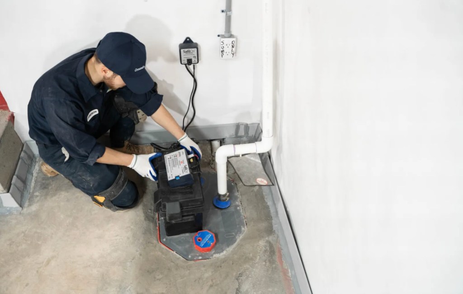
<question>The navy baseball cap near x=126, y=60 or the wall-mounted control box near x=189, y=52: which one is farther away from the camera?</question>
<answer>wall-mounted control box</answer>
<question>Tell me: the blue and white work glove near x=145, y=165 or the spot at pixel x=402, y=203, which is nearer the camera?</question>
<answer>spot at pixel x=402, y=203</answer>
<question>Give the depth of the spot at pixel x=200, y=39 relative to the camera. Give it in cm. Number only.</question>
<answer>214</answer>
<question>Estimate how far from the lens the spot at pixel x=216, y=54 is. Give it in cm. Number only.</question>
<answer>221</answer>
